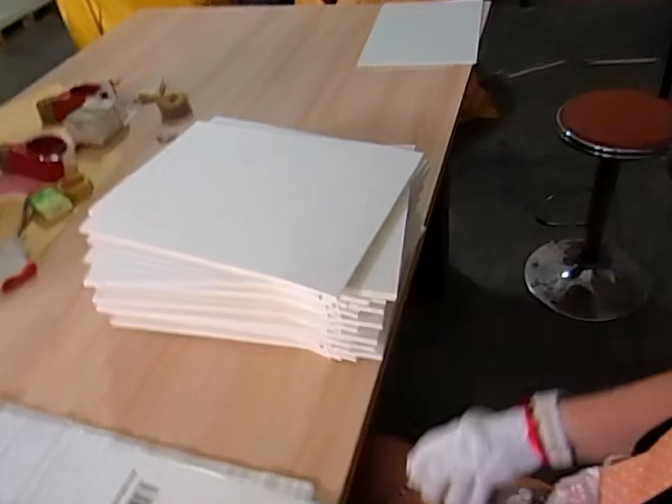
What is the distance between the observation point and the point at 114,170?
120.6 centimetres

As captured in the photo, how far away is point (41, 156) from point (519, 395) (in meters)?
1.553

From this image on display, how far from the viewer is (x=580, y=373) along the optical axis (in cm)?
184.9

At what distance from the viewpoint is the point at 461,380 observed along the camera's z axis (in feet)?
6.107

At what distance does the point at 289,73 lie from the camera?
5.340ft

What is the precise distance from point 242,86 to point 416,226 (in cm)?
89.7

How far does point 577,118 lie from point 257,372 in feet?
4.131

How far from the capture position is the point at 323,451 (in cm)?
65.8

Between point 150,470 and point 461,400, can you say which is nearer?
point 150,470

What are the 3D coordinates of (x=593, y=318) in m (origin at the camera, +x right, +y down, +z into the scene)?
(0.874, 0.225, 1.872)

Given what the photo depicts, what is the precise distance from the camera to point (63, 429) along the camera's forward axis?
720mm

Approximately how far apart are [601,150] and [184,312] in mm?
1253

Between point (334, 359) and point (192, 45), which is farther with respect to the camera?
point (192, 45)

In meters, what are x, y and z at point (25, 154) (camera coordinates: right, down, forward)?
(-0.659, -0.207, 1.173)

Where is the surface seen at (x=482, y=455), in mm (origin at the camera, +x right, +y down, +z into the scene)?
(141, 196, 530)

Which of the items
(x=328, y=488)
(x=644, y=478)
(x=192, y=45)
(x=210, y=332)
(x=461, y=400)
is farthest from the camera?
(x=461, y=400)

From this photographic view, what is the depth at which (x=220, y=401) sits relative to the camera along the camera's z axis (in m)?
0.736

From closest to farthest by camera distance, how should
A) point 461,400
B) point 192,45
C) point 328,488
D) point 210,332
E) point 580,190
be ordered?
point 328,488 < point 210,332 < point 192,45 < point 461,400 < point 580,190

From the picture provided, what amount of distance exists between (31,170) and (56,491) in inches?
30.31

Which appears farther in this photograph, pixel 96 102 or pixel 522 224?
pixel 522 224

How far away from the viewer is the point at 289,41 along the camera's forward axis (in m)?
1.616

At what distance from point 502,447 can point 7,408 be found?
0.648m

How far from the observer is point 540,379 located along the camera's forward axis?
1.866 metres
